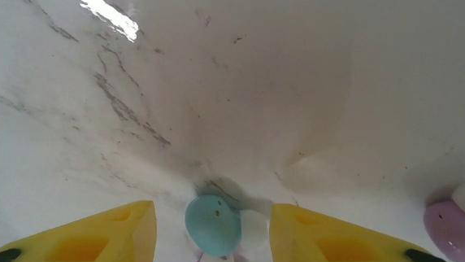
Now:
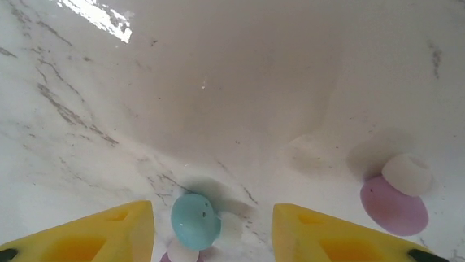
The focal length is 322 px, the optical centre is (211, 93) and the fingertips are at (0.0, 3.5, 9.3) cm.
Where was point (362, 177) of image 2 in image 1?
[425, 200]
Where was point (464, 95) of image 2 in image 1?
out of view
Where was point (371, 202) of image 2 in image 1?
[439, 228]
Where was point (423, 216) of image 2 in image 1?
out of view
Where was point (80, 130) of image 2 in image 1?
[131, 127]
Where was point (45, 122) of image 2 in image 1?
[94, 115]
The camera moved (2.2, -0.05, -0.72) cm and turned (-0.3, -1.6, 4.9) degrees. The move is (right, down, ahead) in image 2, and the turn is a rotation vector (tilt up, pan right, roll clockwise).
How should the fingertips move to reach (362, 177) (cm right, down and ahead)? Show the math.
Same point in image 1: (425, 200)
Lens distortion: small
Corrected for the turn = (425, 200) rotated by (0.3, 1.6, -4.9) degrees = (446, 181)
Shift in x = 446 − 362 = 84 px
Pixels from centre = 446 − 211 = 235 px
Depth = (focal length × move right − pixels from centre × move ahead) ÷ shift = (322 × 2.2 − 235 × (-0.72)) ÷ 84 = (708.4 − (-169.2)) ÷ 84 = 877.6 ÷ 84 = 10.4 cm
Right of the camera = (x − centre x) × depth ÷ focal length = (362 − 211) × 10.4 ÷ 322 = 4.9 cm
Down from the camera = (y − centre y) × depth ÷ focal length = (177 − 93) × 10.4 ÷ 322 = 2.7 cm
Offset = (right, down, depth) − fingertips = (4.9, 2.7, 10.4) − (0.0, 3.5, 9.3) = (4.9, -0.8, 1.1) cm
Between the fingers? maybe
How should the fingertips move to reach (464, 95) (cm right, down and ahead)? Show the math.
Same point in image 1: out of view, so can't triangulate
Depth ≈ 8.4 cm
Right of the camera = (x − centre x) × depth ÷ focal length = (464 − 211) × 8.4 ÷ 322 = 6.6 cm
Down from the camera = (y − centre y) × depth ÷ focal length = (95 − 93) × 8.4 ÷ 322 = 0.1 cm
Offset = (right, down, depth) − fingertips = (6.6, 0.1, 8.4) − (0.0, 3.5, 9.3) = (6.6, -3.4, -0.9) cm
Between the fingers? no
